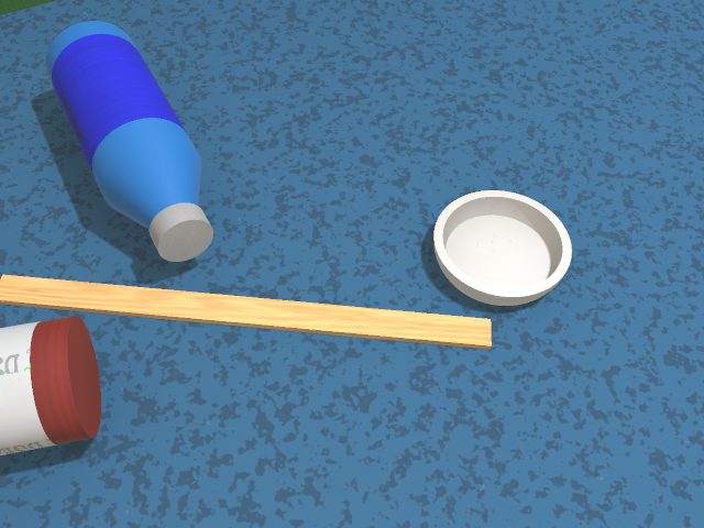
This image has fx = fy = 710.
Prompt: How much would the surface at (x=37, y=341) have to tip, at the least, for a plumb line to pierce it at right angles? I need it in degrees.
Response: 10

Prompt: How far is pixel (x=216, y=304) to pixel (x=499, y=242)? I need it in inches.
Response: 6.4

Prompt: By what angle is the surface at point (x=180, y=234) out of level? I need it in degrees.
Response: 90

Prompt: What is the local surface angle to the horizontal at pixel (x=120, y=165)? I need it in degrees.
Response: 42

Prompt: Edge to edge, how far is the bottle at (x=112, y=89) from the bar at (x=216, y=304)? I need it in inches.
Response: 0.6

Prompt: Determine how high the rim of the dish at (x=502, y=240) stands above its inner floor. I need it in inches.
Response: 0.5

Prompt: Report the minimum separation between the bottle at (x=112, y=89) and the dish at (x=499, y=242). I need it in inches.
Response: 4.7

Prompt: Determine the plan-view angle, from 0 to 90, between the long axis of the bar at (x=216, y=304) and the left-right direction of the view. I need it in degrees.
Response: 5

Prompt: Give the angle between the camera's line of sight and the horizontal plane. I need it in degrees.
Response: 53

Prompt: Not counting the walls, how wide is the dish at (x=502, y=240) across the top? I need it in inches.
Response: 2.6

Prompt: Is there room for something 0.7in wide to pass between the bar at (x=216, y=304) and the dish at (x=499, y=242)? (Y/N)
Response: N.

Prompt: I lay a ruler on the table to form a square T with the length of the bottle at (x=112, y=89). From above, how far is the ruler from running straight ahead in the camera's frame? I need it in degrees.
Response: 61

